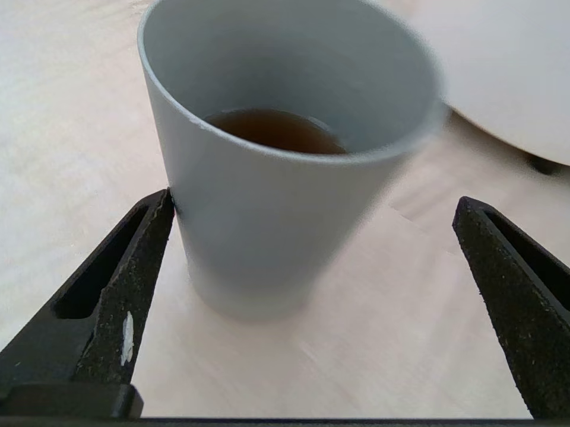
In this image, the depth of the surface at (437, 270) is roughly 0.200 meters.
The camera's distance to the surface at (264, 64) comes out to 0.135 meters.
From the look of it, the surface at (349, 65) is 0.128 meters from the camera.
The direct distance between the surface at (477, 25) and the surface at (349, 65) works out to 0.151 meters.
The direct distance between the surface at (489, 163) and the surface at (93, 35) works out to 0.289 meters.
